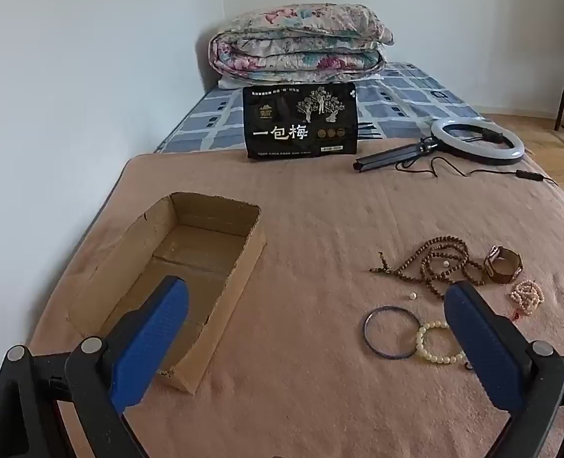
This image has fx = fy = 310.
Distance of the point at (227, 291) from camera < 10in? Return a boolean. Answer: False
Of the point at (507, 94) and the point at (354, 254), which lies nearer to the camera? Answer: point at (354, 254)
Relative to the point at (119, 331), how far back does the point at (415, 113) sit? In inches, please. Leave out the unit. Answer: 29.8
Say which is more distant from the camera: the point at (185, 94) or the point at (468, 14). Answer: point at (468, 14)
